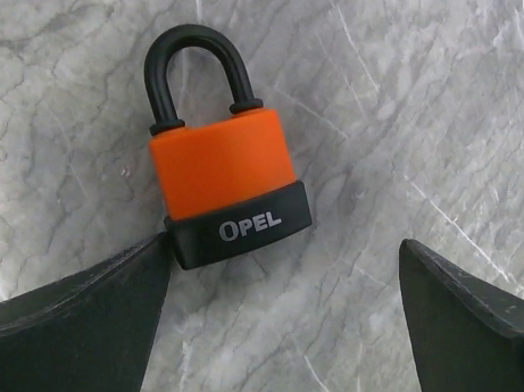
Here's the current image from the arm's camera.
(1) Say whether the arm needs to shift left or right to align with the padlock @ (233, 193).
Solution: Left
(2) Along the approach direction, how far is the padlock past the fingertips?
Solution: 6 millimetres
